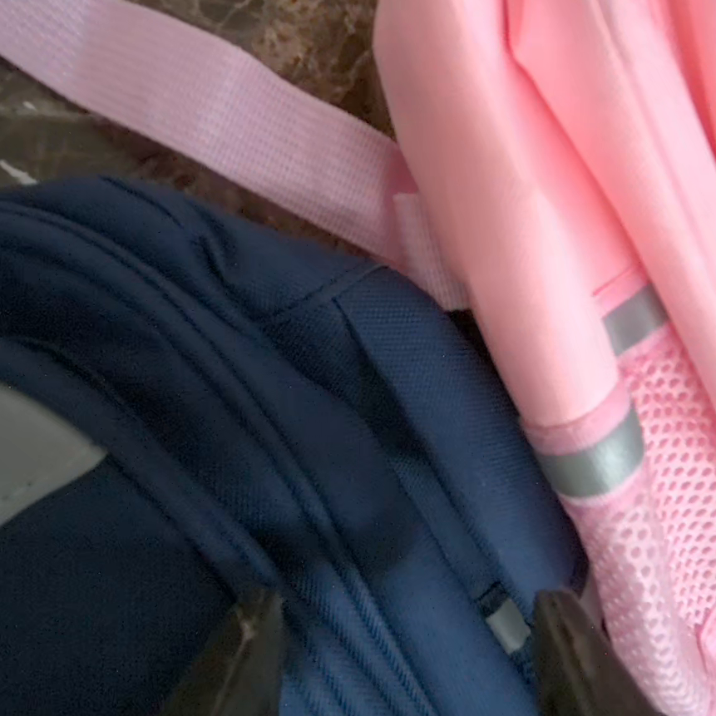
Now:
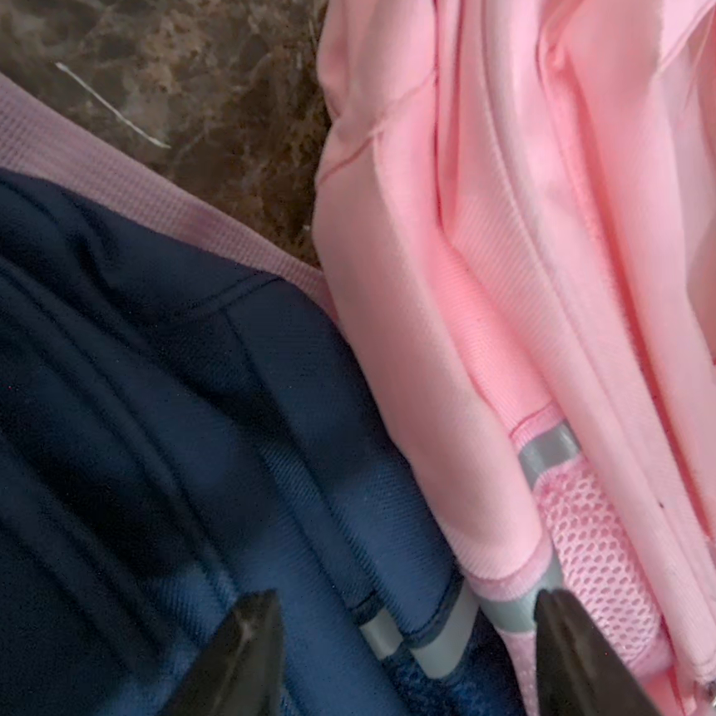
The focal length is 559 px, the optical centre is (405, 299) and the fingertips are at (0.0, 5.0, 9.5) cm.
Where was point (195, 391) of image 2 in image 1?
[313, 379]
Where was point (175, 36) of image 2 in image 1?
[279, 45]
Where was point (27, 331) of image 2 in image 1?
[163, 326]
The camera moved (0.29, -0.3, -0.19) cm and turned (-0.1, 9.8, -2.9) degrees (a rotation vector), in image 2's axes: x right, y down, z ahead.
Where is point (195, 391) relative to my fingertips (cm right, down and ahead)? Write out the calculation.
Match in image 1: (313, 379)
Lens distortion: small, but non-square pixels can throw off triangulation
Estimated depth ~ 11.2 cm
Right of the camera = (x - centre x) * depth / focal length = (195 - 405) * 11.2 / 559 = -4.2 cm
Down from the camera = (y - centre y) * depth / focal length = (391 - 299) * 11.2 / 559 = 1.8 cm
From the fingertips = (right, down, depth) - fingertips = (-4.2, 1.8, 11.2) - (0.0, 5.0, 9.5) = (-4.2, -3.2, 1.7) cm
Between the fingers? no
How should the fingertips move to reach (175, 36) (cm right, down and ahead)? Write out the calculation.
Match in image 1: (279, 45)
Lens distortion: small
Without the rotation = (279, 45) rotated by (0.1, -9.8, 2.9) degrees = (187, 21)
Shift in y = 21 - 36 = -15 px
Pixels from centre = 21 - 299 = -278 px
Depth = (focal length * move down - pixels from centre * move ahead) / shift = (559 * (-0.3) - (-278) * (-0.19)) / (-15) = (-167.7 - 52.82) / (-15) = -220.52 / (-15) = 14.7 cm
Right of the camera ~ -6.0 cm
Down from the camera ~ -6.5 cm
From the fingertips = (right, down, depth) - fingertips = (-6.0, -6.5, 14.7) - (0.0, 5.0, 9.5) = (-6.0, -11.5, 5.2) cm
Between the fingers? no
